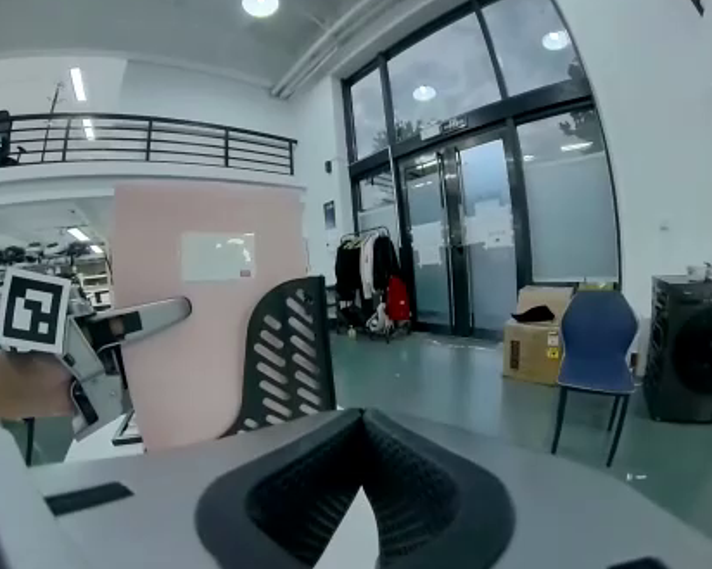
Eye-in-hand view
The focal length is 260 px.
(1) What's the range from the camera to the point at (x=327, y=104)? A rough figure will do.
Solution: 4.03m
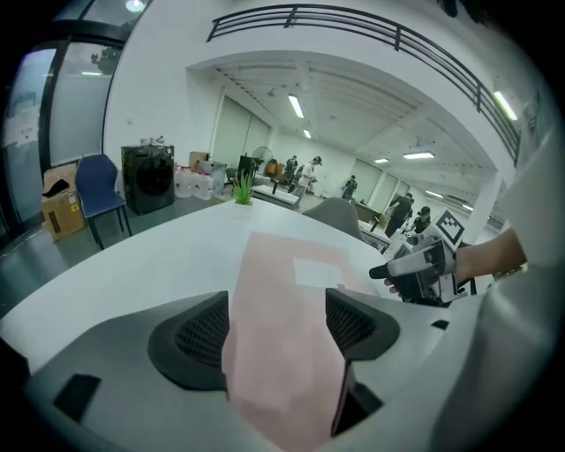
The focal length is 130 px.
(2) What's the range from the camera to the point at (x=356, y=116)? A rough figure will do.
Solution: 2.44m
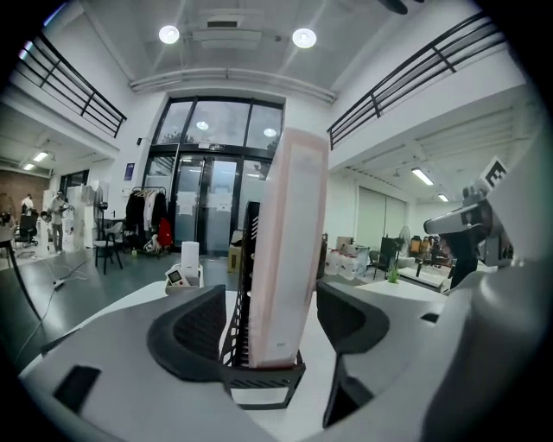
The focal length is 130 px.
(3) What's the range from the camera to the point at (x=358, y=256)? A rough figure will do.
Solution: 2.80m
